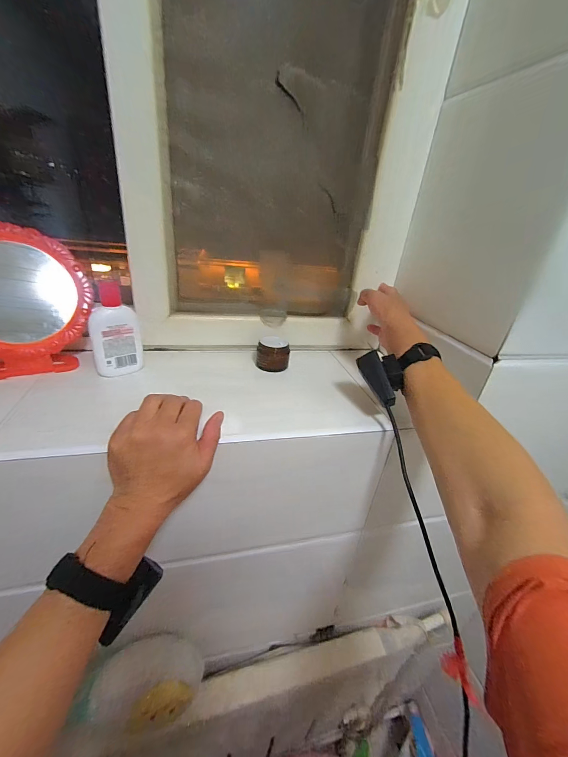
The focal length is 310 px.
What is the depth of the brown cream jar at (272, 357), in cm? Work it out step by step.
Edges: (272, 336), (272, 373)
True size ≈ 6.0 cm
Size in pixels = 373 − 336 = 37 px
Depth = focal length × true size ÷ size in pixels = 310 × 6.0 ÷ 37 = 50.3 cm
